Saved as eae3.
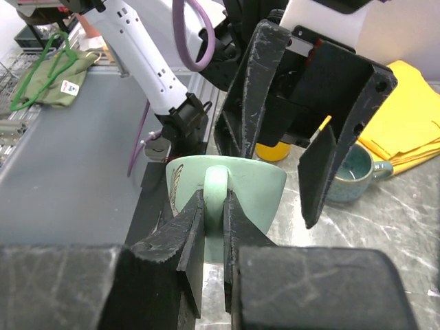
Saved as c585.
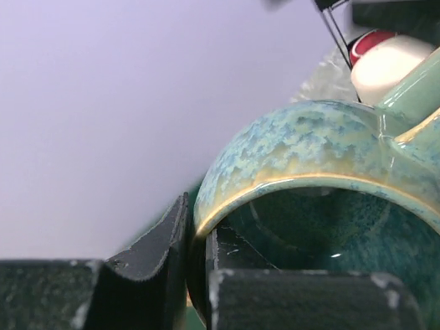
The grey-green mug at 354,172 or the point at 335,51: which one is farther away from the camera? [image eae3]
The grey-green mug at 354,172.
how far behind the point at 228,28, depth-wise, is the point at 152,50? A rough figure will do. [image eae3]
16 cm.
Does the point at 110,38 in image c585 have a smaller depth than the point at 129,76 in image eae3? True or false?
True.
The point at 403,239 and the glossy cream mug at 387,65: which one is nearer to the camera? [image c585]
The point at 403,239.
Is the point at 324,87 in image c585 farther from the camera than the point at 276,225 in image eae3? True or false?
True.
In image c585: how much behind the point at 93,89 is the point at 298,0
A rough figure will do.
17 cm.
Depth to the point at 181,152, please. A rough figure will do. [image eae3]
61 cm.
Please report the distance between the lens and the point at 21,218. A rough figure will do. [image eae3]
58 cm.
